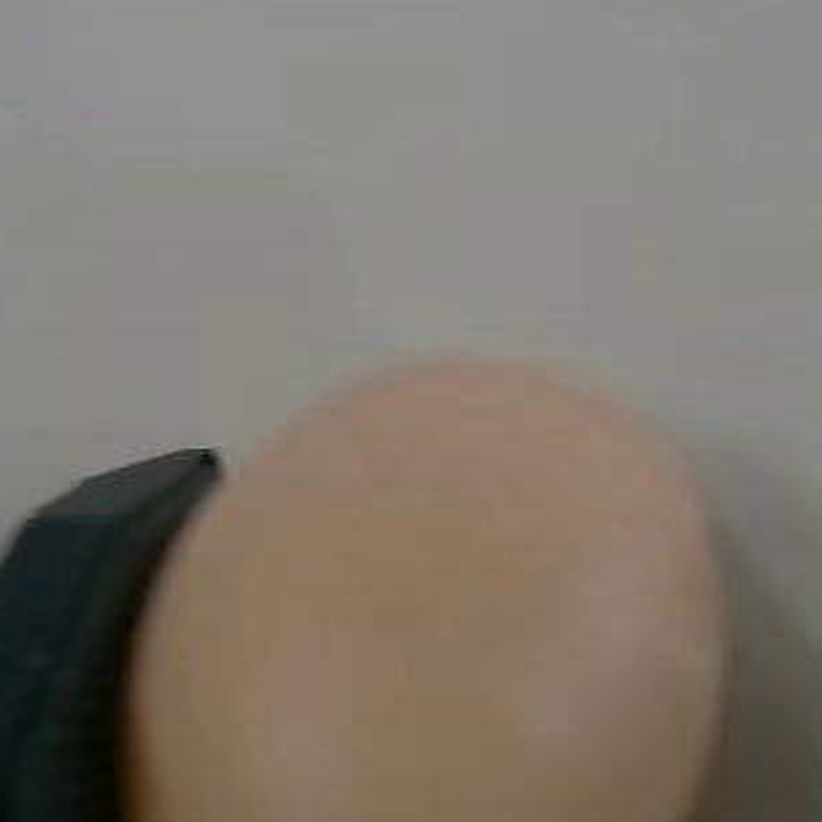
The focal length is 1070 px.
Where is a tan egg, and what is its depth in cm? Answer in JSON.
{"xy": [425, 685], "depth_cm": 6.9}
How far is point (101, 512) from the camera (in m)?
0.075
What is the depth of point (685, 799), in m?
0.080
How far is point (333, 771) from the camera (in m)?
0.067
